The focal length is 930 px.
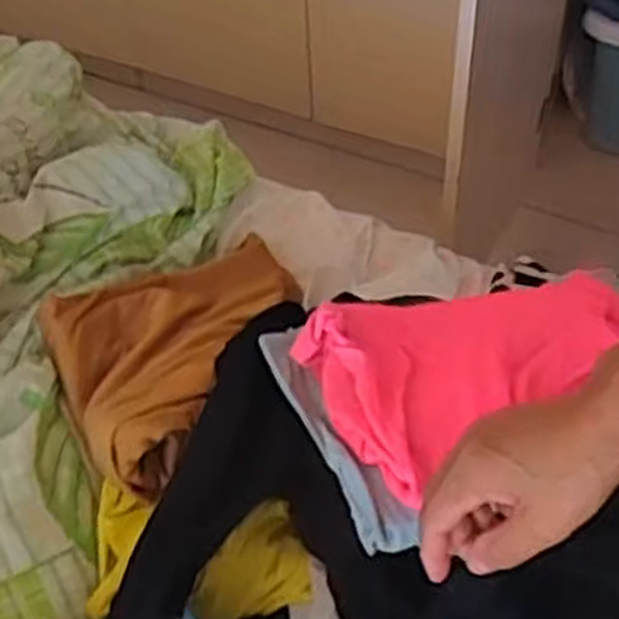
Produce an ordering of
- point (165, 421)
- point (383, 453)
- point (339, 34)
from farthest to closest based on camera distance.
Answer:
point (339, 34) > point (165, 421) > point (383, 453)

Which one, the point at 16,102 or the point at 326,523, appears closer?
the point at 326,523

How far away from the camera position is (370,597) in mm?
624

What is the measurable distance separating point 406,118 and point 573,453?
48.70 inches

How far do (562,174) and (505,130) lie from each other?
0.131 metres

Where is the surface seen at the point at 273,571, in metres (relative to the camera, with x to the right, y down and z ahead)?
(-0.026, 0.187, 0.674)

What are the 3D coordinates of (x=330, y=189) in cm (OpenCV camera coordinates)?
(4.3, -24.5, 186.5)

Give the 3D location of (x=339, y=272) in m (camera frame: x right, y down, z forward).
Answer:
(0.028, -0.036, 0.874)

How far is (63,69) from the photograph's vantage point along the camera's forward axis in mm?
977

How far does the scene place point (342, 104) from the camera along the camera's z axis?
63.95 inches

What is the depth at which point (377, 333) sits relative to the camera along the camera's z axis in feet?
2.179

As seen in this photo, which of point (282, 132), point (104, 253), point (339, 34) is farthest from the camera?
point (282, 132)

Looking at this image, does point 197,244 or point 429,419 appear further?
point 197,244

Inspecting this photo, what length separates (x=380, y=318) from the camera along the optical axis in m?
0.676

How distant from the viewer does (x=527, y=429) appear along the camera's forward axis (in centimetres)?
45.2

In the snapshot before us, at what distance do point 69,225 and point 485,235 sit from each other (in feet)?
3.114

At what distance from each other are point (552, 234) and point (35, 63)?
100.3 cm

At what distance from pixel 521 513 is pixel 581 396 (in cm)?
6.3

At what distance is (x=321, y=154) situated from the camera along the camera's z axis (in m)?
1.785

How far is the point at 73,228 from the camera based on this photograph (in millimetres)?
877

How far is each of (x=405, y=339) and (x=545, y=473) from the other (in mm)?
233

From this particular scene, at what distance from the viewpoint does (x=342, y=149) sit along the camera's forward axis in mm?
1725
